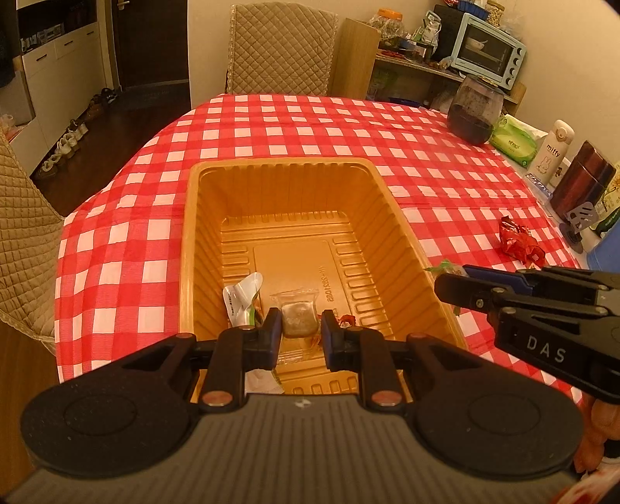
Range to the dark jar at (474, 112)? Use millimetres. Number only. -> 539
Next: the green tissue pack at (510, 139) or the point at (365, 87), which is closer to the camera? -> green tissue pack at (510, 139)
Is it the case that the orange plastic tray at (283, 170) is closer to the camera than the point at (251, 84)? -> Yes
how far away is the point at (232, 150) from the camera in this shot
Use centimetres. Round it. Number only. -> 43
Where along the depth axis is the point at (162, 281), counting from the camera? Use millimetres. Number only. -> 274
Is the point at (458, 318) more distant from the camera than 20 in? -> No
